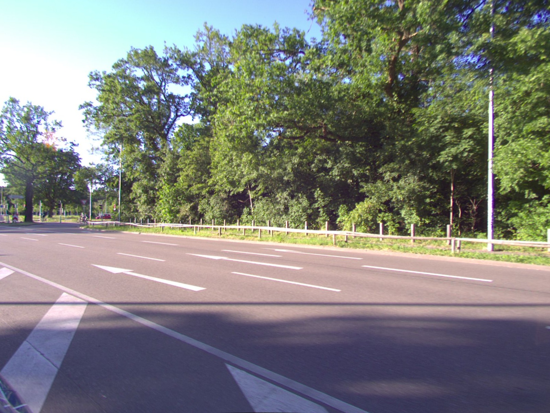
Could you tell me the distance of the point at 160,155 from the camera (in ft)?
122

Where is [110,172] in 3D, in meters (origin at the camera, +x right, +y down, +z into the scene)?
(-23.36, -4.66, 47.80)

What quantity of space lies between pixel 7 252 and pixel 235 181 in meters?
16.2

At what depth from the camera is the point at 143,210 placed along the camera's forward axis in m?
38.1

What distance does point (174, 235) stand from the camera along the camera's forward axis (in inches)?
873

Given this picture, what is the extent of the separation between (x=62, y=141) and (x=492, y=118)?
186ft

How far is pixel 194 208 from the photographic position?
31797mm

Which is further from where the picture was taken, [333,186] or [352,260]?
[333,186]

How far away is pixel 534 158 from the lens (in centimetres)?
1305

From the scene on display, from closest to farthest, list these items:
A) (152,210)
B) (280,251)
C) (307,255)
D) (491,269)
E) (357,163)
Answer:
(491,269), (307,255), (280,251), (357,163), (152,210)

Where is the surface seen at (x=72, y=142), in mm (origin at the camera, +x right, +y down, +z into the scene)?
(-30434, -9322, 50554)

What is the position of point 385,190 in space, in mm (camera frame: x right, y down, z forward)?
(5920, -832, 18644)

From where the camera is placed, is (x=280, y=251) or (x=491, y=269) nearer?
(x=491, y=269)

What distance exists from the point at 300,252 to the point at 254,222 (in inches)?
464

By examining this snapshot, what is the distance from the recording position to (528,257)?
10894mm

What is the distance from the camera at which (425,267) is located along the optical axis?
9536mm

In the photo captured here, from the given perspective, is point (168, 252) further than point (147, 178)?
No

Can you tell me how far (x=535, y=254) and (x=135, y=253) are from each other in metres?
14.7

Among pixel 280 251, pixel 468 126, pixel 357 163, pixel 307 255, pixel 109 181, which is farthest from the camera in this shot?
pixel 109 181

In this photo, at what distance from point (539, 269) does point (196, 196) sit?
88.0 feet

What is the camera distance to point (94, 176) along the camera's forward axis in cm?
4143

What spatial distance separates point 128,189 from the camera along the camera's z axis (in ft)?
142

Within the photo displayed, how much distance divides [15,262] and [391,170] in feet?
57.9
